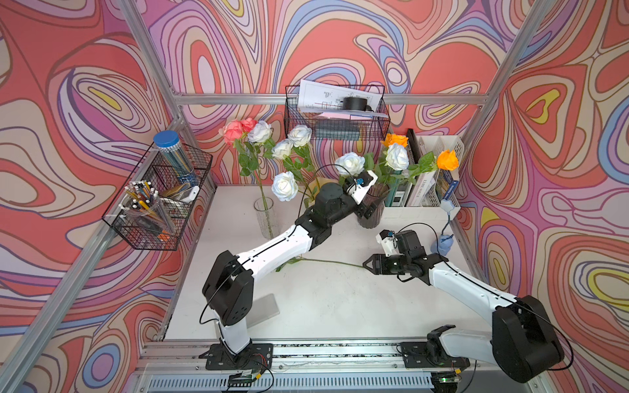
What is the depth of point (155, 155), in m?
0.784
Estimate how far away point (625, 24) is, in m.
0.521
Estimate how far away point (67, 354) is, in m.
0.535
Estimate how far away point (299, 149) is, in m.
0.802
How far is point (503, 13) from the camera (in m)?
0.735
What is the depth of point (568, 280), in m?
0.638
